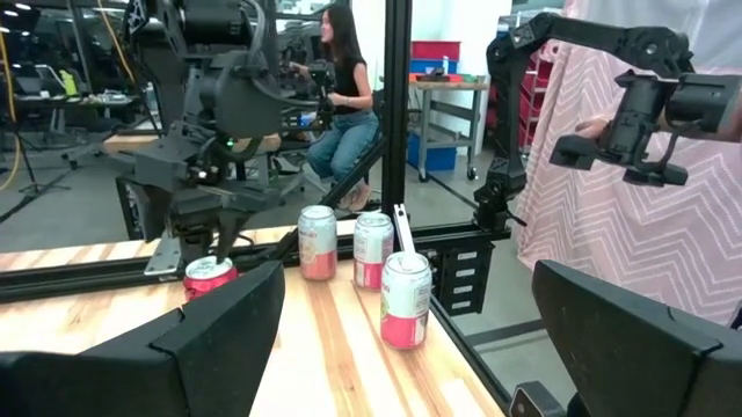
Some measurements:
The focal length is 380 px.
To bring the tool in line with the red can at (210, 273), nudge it left.
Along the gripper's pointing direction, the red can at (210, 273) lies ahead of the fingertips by 0.31 m.
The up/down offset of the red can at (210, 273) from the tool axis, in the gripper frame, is 0.17 m down.
